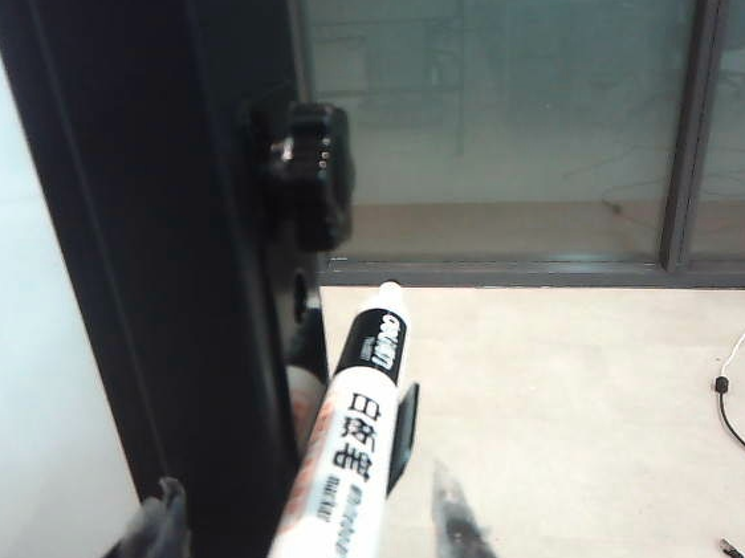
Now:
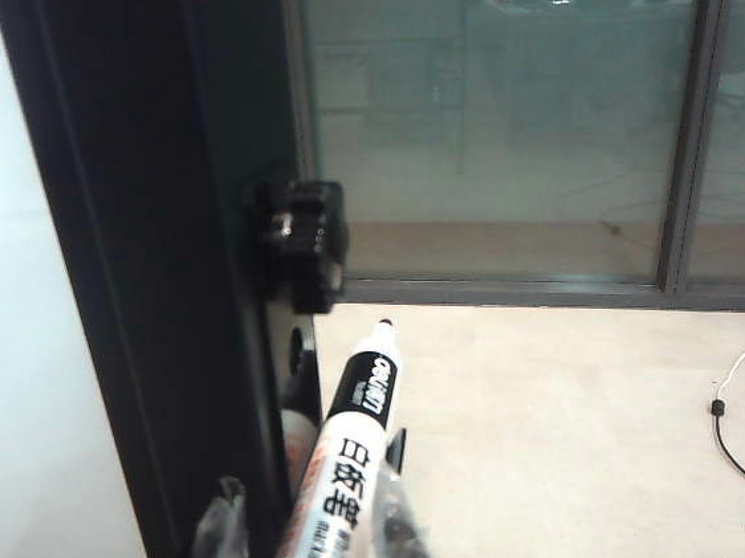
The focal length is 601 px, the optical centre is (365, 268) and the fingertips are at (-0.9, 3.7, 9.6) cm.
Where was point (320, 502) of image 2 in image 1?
[329, 456]
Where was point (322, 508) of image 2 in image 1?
[332, 462]
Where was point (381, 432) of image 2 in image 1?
[392, 388]
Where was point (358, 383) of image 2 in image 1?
[366, 339]
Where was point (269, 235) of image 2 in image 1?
[269, 165]
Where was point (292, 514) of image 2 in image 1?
[299, 470]
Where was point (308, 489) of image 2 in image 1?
[316, 444]
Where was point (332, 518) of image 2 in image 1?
[342, 472]
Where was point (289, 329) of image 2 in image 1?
[292, 274]
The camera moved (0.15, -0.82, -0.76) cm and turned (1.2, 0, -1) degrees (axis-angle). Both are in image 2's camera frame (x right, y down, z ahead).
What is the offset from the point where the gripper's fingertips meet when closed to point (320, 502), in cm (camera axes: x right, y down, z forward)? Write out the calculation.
Same point in image 1: (329, 456)
Lens distortion: small
Corrected for the turn = (329, 456) rotated by (-1.2, 0, 1) degrees = (325, 469)
Disparity in y = 469 - 502 = -33 px
Pixels from centre = 469 - 268 = 201 px
Depth = (focal length * move down - pixels from centre * move ahead) / disparity = (601 * (-0.82) - 201 * (-0.76)) / (-33) = (-492.82 - (-152.76)) / (-33) = -340.06 / (-33) = 10.3 cm
Right of the camera = (x - centre x) * depth / focal length = (320 - 365) * 10.3 / 601 = -0.8 cm
Down from the camera = (y - centre y) * depth / focal length = (502 - 268) * 10.3 / 601 = 4.0 cm
Offset = (right, down, depth) - fingertips = (-0.8, 4.0, 10.3) - (-0.9, 3.7, 9.6) = (0.1, 0.3, 0.7) cm
Between the fingers? yes
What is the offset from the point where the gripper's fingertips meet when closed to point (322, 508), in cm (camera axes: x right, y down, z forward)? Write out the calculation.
Same point in image 1: (332, 462)
Lens distortion: small
Corrected for the turn = (332, 462) rotated by (-1.2, 0, 1) degrees = (328, 475)
Disparity in y = 475 - 508 = -33 px
Pixels from centre = 475 - 268 = 207 px
Depth = (focal length * move down - pixels from centre * move ahead) / disparity = (601 * (-0.82) - 207 * (-0.76)) / (-33) = (-492.82 - (-157.32)) / (-33) = -335.5 / (-33) = 10.2 cm
Right of the camera = (x - centre x) * depth / focal length = (322 - 365) * 10.2 / 601 = -0.7 cm
Down from the camera = (y - centre y) * depth / focal length = (508 - 268) * 10.2 / 601 = 4.1 cm
Offset = (right, down, depth) - fingertips = (-0.7, 4.1, 10.2) - (-0.9, 3.7, 9.6) = (0.2, 0.4, 0.6) cm
Between the fingers? yes
